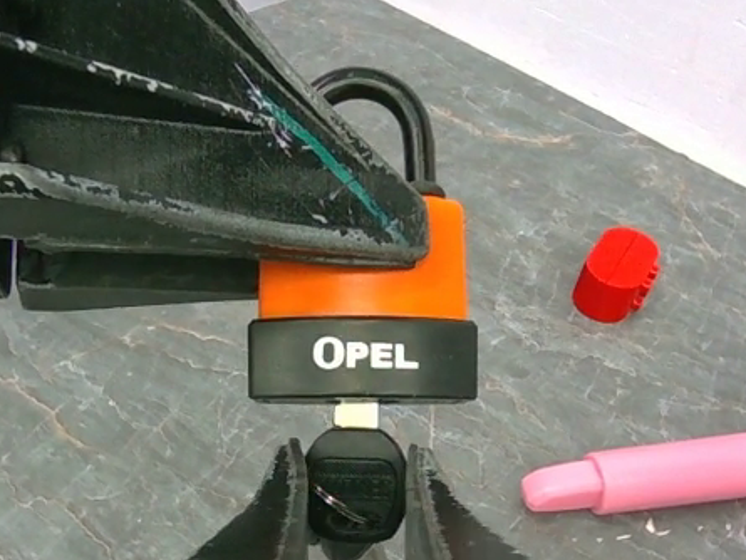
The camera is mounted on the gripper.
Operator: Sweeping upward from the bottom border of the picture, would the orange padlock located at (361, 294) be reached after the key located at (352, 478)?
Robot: yes
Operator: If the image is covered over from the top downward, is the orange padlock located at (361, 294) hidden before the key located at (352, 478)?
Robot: yes
